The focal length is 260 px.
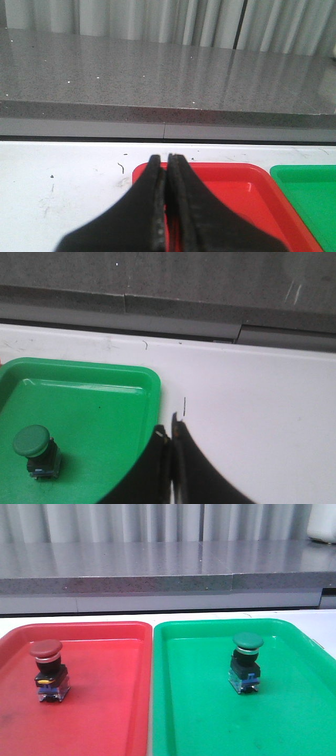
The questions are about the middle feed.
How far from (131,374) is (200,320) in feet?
0.564

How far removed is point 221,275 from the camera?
1.767ft

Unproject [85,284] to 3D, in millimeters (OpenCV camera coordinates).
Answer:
(-152, -173, 482)

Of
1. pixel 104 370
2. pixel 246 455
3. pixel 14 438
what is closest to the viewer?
pixel 14 438

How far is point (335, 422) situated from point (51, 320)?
0.549m

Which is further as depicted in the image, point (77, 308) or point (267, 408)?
point (77, 308)

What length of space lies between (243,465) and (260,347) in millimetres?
262

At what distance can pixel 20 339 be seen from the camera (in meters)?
0.511

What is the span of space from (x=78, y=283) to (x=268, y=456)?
1.414 feet

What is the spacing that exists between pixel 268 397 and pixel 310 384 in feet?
0.295

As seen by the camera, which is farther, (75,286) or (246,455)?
(75,286)

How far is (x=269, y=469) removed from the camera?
14.46 inches

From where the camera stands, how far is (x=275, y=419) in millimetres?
422

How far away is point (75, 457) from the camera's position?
1.173 feet

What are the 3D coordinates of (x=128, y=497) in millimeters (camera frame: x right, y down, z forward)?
(-9, 29, 65)

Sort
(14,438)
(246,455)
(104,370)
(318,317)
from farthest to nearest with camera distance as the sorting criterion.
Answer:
(318,317)
(104,370)
(246,455)
(14,438)

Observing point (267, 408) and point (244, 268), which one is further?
point (244, 268)

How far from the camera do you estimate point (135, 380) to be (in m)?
0.440

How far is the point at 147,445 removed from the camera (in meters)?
0.094

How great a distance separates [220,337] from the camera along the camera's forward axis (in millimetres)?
546

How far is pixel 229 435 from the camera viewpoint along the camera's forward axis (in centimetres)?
39.9

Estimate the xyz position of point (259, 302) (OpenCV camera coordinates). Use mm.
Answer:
(165, -136, 476)

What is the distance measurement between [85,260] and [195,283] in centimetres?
23.5
